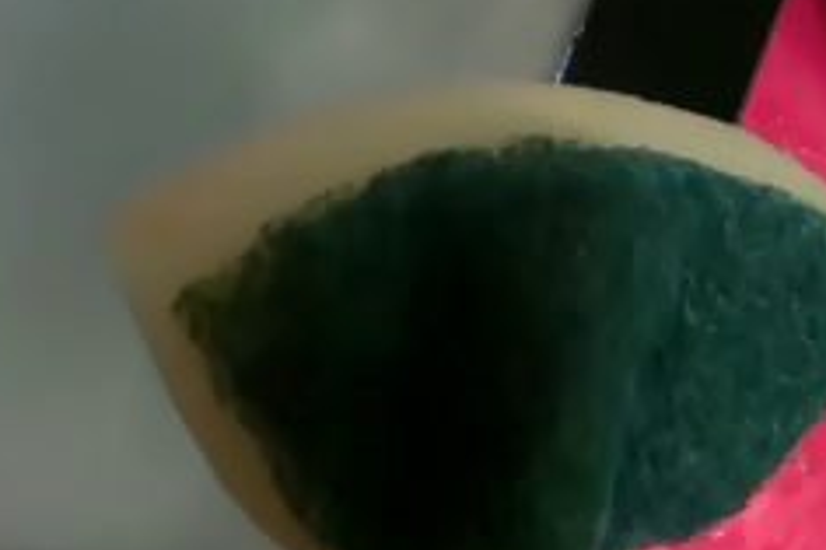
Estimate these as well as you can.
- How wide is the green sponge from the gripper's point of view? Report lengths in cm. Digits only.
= 3.8
